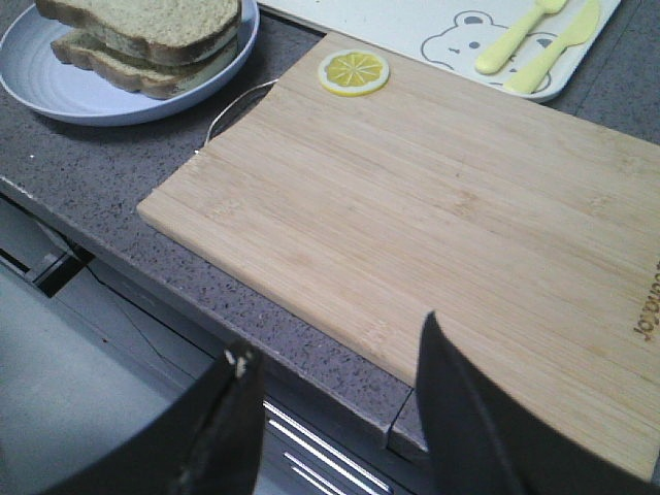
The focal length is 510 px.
If you swept your gaze across the photo from one side edge to the other, which edge, left or right, should you start from to reach the plate at x=65, y=93 as late as possible?
Right.
Which side of the image, right or left, is nearer to the plate at x=65, y=93?
Left.
As a diptych made by cutting this image in two, which panel shows the bare top bread at x=163, y=31, right or left?
Left.
